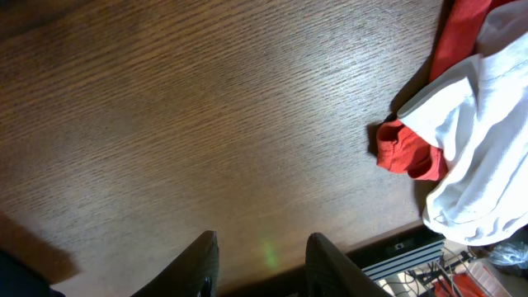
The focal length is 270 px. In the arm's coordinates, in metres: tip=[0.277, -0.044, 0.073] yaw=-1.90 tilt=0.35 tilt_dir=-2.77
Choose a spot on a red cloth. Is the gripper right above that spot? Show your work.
Red cloth: pixel (407, 156)
Spot straight below the gripper: (230, 118)
Gap right in the image ~ 0.127 m
Gap up in the image ~ -0.043 m
Image right, in the arm's axes = (cos(yaw), sin(yaw)) = (cos(-1.90), sin(-1.90)) = (-0.323, -0.946)
Image up, in the arm's axes = (-sin(yaw), cos(yaw)) = (0.946, -0.323)
Move = gap right * image right + gap up * image up = 0.127 * (-0.323, -0.946) + (-0.043) * (0.946, -0.323) = (-0.082, -0.106) m
Goal = tip + move = (0.277, -0.044) + (-0.082, -0.106) = (0.195, -0.150) m
Distance to move = sqrt((-0.082)**2 + (-0.106)**2) = 0.134 m
Lined up (within 0.02 m)? 0.134 >= 0.02, so no
